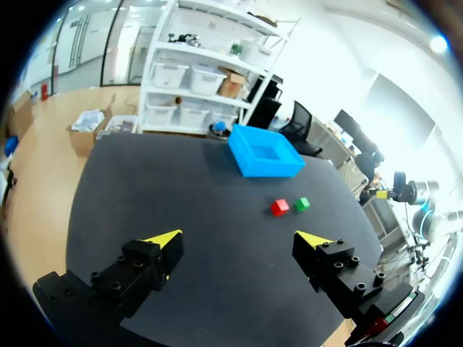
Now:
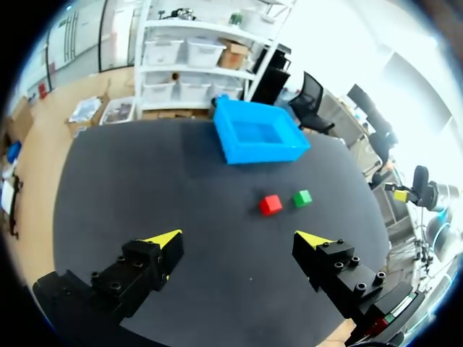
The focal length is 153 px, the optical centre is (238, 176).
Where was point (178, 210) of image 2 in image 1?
[208, 208]
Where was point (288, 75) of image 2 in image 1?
[279, 104]
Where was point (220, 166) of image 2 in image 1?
[236, 178]
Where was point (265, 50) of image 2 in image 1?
[260, 80]
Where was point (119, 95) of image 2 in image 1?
[120, 112]
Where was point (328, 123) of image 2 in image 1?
[316, 149]
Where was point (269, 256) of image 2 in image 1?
[283, 248]
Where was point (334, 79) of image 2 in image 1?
[322, 106]
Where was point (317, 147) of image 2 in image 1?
[311, 165]
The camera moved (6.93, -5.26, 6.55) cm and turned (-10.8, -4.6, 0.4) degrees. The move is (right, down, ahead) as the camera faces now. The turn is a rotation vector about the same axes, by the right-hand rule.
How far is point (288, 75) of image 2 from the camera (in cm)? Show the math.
In image 1: (279, 104)
Lens distortion: too large to triangulate
Depth ≈ 136.6 cm
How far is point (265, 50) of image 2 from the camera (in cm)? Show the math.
In image 1: (260, 80)
Lens distortion: too large to triangulate
Depth ≈ 124.5 cm
